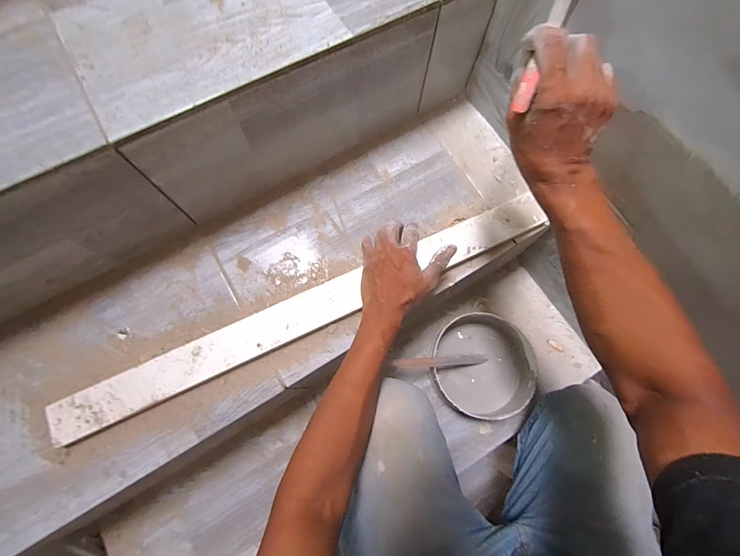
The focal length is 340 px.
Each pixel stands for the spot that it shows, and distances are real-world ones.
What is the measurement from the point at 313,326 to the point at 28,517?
406 millimetres

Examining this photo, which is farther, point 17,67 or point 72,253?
point 72,253

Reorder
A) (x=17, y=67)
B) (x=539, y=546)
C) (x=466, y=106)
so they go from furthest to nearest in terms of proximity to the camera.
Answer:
(x=466, y=106)
(x=539, y=546)
(x=17, y=67)

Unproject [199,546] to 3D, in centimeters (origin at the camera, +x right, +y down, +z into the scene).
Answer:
(-28.5, 44.7, 56.1)

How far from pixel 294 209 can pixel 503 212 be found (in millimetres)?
322

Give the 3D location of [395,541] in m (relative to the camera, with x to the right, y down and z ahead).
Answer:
(0.029, 0.301, 0.384)

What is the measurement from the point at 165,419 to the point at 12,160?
0.327 metres

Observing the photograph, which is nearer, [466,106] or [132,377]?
[132,377]

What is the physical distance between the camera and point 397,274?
0.432 meters

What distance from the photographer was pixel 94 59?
35.1cm

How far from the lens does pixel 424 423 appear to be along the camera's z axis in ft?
1.375

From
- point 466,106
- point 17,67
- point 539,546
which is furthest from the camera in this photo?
point 466,106

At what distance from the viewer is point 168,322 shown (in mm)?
470

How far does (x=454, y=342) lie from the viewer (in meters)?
0.661

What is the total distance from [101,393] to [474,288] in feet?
2.029

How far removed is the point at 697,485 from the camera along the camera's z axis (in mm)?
213

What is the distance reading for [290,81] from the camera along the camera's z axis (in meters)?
0.380

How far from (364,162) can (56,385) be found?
541mm

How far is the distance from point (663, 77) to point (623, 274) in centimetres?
20.9

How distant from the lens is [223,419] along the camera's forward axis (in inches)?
17.44

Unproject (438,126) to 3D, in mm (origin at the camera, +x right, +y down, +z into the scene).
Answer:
(116, -259, 572)

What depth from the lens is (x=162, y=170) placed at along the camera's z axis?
39.3cm

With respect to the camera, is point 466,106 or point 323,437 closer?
point 323,437
